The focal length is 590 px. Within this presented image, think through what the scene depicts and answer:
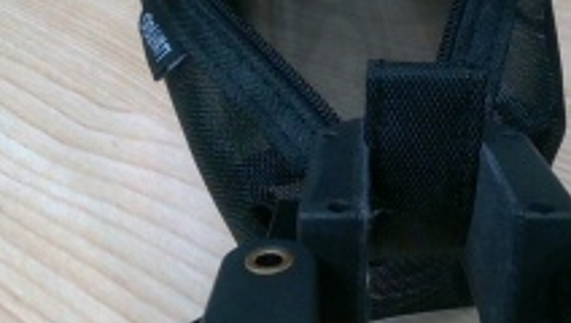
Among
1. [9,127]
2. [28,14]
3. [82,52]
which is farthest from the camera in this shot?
[28,14]

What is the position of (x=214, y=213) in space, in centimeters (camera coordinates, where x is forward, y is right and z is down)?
(18.1, -2.1, 1.6)

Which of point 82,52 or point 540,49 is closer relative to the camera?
point 540,49

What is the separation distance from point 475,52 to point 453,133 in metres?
0.03

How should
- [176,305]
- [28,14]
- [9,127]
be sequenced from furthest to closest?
[28,14] → [9,127] → [176,305]

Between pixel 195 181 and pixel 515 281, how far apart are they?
129 mm

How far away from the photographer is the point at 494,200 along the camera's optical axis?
0.08 meters

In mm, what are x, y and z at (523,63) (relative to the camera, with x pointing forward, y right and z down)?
(119, 51, -21)

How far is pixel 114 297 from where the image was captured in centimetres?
16.8

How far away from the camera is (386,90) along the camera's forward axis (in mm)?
88

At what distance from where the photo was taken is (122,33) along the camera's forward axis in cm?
24.3

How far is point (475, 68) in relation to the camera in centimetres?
8.6

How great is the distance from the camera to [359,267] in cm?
7.5

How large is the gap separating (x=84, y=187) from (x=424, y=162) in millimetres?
135

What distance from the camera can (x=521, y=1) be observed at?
12.3 cm

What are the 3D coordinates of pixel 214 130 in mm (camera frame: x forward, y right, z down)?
(125, -14, -7)

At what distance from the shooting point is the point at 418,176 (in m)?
0.09

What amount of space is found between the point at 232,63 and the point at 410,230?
0.05 m

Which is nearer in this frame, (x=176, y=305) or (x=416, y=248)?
(x=416, y=248)

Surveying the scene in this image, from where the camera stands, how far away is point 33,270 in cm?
17.8

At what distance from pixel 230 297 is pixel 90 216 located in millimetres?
131

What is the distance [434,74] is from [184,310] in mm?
105

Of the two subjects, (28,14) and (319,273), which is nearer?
(319,273)
